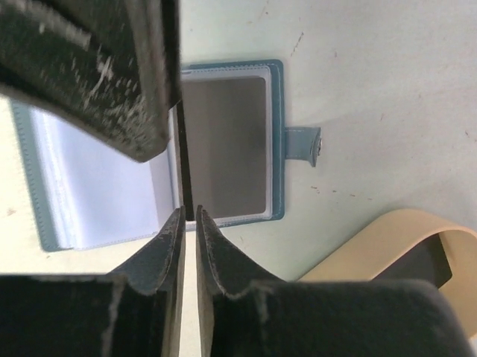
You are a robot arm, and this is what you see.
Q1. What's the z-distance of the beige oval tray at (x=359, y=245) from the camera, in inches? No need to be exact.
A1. 8 inches

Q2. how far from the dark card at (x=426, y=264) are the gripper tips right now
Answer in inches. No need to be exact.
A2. 8 inches

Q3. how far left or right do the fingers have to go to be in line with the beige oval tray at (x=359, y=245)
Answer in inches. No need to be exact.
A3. 4 inches right

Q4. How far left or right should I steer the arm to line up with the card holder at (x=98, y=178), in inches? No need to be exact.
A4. 2 inches left

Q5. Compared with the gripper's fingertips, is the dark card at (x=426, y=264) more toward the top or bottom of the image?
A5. bottom

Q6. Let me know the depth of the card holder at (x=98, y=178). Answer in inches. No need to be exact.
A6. 8 inches

